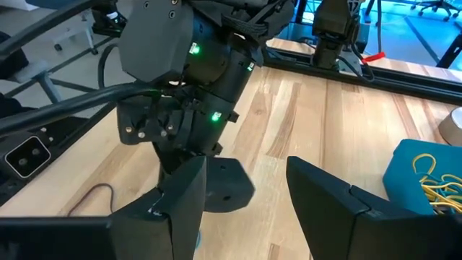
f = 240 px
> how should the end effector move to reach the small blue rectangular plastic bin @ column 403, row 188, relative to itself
About 8.0 inches to the right, 4.4 inches down and 5.8 inches forward.
